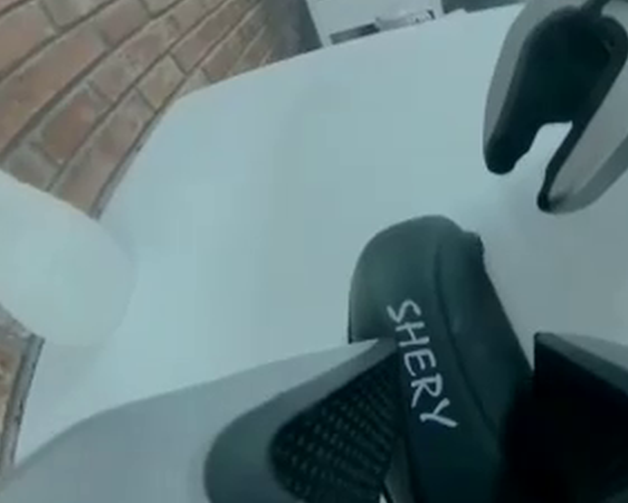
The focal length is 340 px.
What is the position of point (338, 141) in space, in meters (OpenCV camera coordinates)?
(0.019, -0.100, 0.308)

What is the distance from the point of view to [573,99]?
132 millimetres

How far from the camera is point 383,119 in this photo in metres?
0.299

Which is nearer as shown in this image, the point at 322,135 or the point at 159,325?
the point at 159,325

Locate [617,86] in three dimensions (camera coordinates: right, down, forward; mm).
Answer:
(115, -63, 84)

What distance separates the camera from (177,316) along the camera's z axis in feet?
0.898

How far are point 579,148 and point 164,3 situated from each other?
0.709 meters

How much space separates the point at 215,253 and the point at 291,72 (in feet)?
0.957

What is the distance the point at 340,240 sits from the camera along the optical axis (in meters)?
0.243

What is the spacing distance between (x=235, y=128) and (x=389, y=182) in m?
0.235

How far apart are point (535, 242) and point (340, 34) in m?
0.926

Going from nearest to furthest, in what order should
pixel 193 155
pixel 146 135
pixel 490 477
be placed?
pixel 490 477, pixel 193 155, pixel 146 135

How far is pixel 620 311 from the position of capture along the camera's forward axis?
0.129 m

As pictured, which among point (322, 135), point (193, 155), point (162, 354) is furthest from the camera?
point (193, 155)

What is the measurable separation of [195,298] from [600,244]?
0.927 feet

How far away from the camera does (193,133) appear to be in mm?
451

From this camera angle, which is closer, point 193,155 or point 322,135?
point 322,135

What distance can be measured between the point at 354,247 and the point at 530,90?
5.93 inches

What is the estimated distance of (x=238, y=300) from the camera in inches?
10.04

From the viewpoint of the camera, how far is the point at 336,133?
31.6cm

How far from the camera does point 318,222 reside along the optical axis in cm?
26.1

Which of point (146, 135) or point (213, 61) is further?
point (213, 61)

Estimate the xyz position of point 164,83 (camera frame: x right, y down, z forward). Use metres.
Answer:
(-0.267, -0.261, 0.551)
